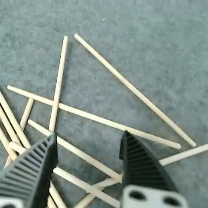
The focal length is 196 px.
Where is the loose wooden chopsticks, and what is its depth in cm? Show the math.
Location: (59, 87)
Edges: (51, 131), (65, 35)
Apparent span = √((65 - 51)² + (131 - 35)²) = 97 px
Physical span ≈ 9.0 cm
Depth = focal length · physical span / apparent span = 196 · 9.0 / 97 = 18.2 cm
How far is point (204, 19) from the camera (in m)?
0.200
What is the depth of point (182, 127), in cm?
17.2
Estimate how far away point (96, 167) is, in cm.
15.5
